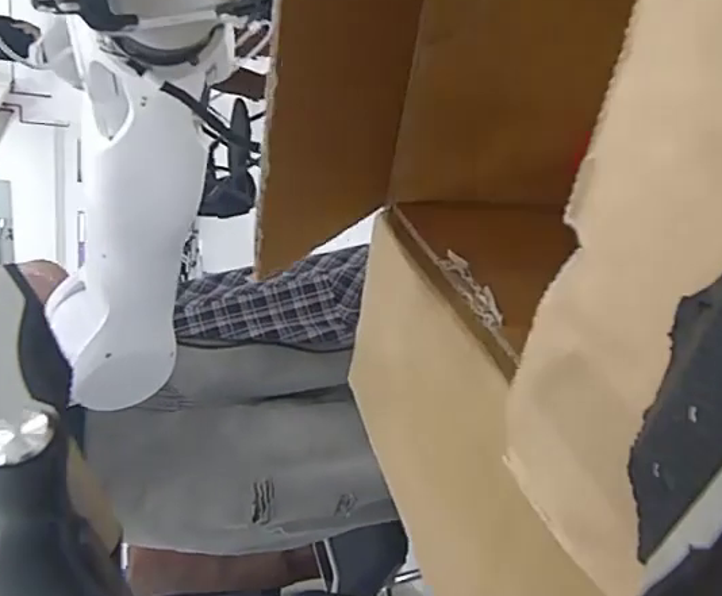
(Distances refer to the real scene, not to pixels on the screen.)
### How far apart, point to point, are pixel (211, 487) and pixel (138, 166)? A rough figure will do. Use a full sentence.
The distance separating pixel (211, 487) and pixel (138, 166) is roughly 50 centimetres.

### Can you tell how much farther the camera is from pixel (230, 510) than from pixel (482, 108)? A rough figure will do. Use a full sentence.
Relative to the camera, pixel (230, 510) is deeper than pixel (482, 108) by 49 centimetres.

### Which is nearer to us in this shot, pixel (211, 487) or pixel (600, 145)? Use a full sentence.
Out of pixel (211, 487) and pixel (600, 145), closest to the camera is pixel (600, 145).

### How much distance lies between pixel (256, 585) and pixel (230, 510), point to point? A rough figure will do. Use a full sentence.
The Euclidean distance from pixel (256, 585) to pixel (230, 510) measures 58 centimetres.

